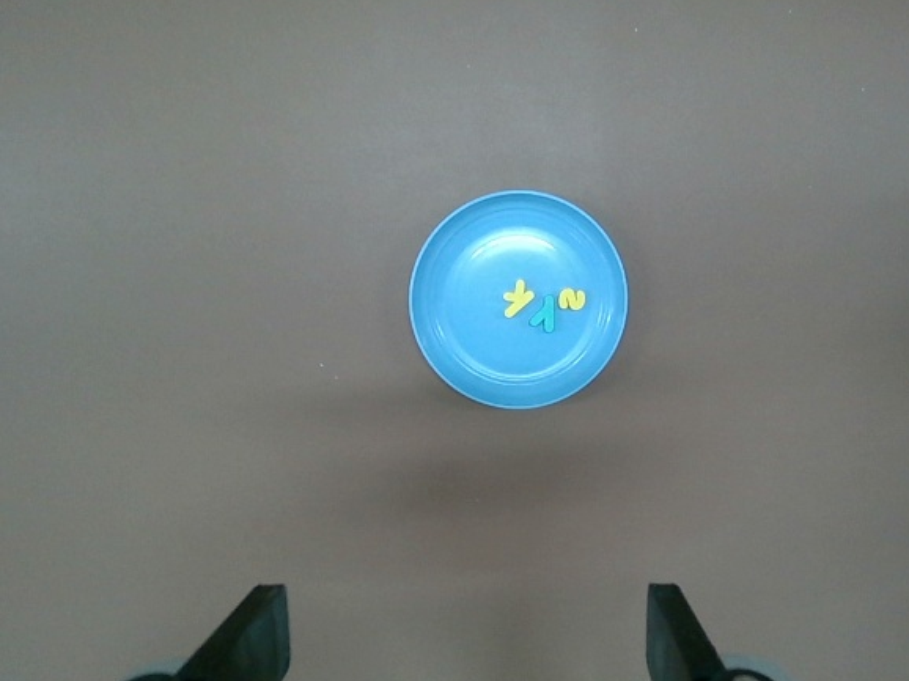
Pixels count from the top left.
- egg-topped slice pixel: not in this picture
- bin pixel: not in this picture
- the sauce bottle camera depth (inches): can't see any sauce bottle
